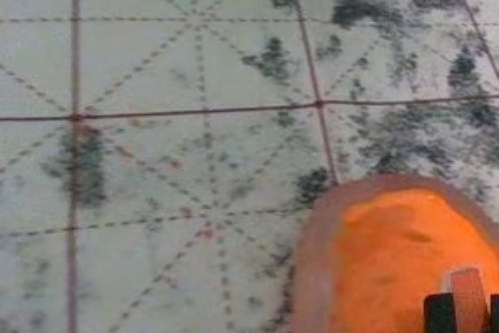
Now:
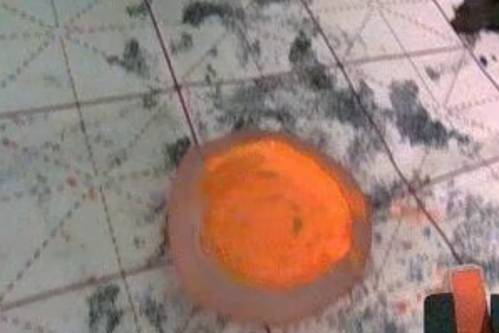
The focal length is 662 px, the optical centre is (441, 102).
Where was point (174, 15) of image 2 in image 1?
[324, 12]
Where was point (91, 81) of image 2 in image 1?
[223, 83]
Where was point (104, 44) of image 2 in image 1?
[243, 39]
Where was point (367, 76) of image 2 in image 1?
out of view
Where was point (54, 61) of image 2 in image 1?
[186, 54]
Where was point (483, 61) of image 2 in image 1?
out of view
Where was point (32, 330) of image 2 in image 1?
out of view
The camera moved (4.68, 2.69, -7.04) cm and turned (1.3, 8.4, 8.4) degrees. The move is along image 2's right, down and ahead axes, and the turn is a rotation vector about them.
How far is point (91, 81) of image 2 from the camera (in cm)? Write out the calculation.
Match in image 1: (223, 83)
Lens distortion: small
Without the rotation = (223, 83) rotated by (-1.3, -8.4, -8.4) degrees = (110, 139)
Disparity in y = 139 - 81 = 58 px
Pixels from centre = 139 - 102 = 37 px
Depth = (focal length * move down - pixels from centre * move ahead) / disparity = (662 * 2.69 - 37 * (-7.04)) / 58 = (1780.78 - (-260.48)) / 58 = 2041.26 / 58 = 35.2 cm
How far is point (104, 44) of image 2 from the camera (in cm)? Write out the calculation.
Match in image 1: (243, 39)
Lens distortion: small
Without the rotation = (243, 39) rotated by (-1.3, -8.4, -8.4) degrees = (126, 90)
Disparity in y = 90 - 44 = 46 px
Pixels from centre = 90 - 102 = -12 px
Depth = (focal length * move down - pixels from centre * move ahead) / disparity = (662 * 2.69 - (-12) * (-7.04)) / 46 = (1780.78 - 84.48) / 46 = 1696.3 / 46 = 36.9 cm
